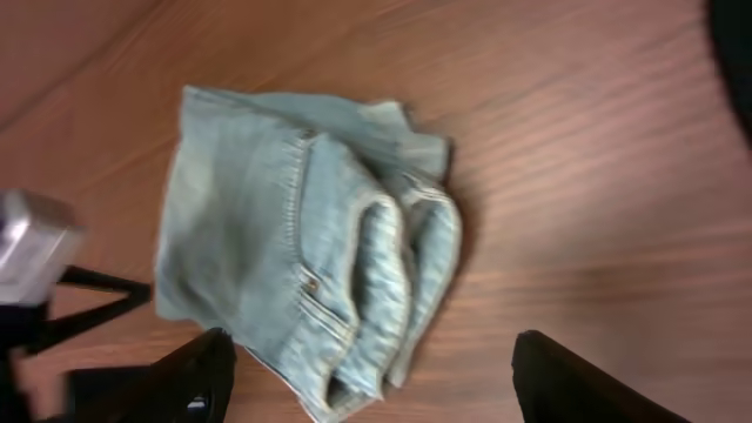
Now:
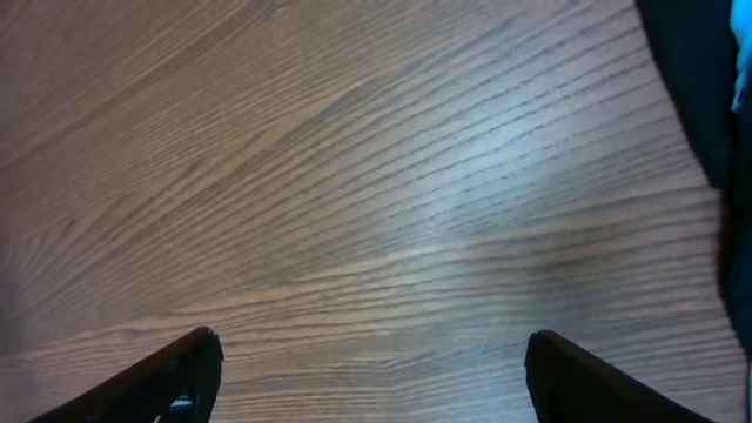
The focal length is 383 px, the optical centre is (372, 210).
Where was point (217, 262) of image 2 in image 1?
hidden
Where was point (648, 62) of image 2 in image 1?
[723, 109]
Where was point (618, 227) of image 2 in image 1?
[687, 267]
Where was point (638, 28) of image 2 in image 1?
[714, 77]
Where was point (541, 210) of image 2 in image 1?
[606, 246]
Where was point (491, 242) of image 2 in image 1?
[555, 273]
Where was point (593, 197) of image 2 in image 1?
[662, 236]
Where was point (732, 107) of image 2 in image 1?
out of view
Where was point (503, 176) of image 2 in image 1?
[569, 211]
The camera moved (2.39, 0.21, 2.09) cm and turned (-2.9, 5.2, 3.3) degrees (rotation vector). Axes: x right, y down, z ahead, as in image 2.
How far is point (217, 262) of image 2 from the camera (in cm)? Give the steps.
Same point in image 1: hidden, so can't triangulate
Depth by eye ≈ 32.9 cm
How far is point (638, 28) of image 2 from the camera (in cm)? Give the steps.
Same point in image 1: (714, 77)
Lens distortion: small
Corrected for the turn = (714, 77) rotated by (2.9, -5.2, -3.3) degrees = (654, 48)
Disparity in y = 48 − 28 = 20 px
Pixels from centre = 48 − 210 = -162 px
Depth = (focal length × move down − pixels from centre × move ahead) ÷ disparity = (383 × 0.21 − (-162) × 2.09) ÷ 20 = (80.43 − (-338.58)) ÷ 20 = 419.01 ÷ 20 = 21.0 cm
